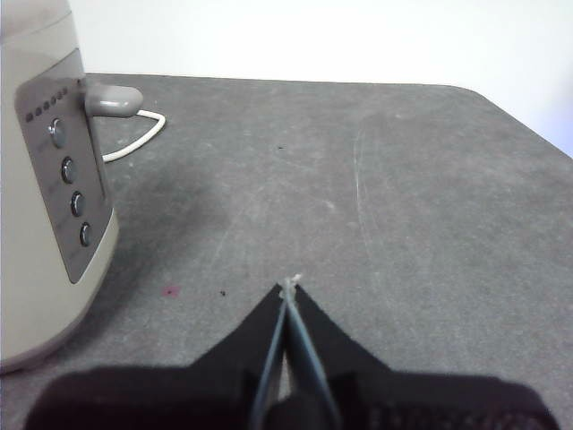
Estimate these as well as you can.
**Question:** Is the toaster at pixel (40, 225) right of the gripper or left of it?
(a) left
(b) right
**Answer:** (a) left

**Question:** How far ahead, along the approach direction, is the toaster at pixel (40, 225) from the gripper fingers?
(a) 1.2 in
(b) 5.0 in
(c) 0.6 in
(d) 2.4 in
**Answer:** (d) 2.4 in

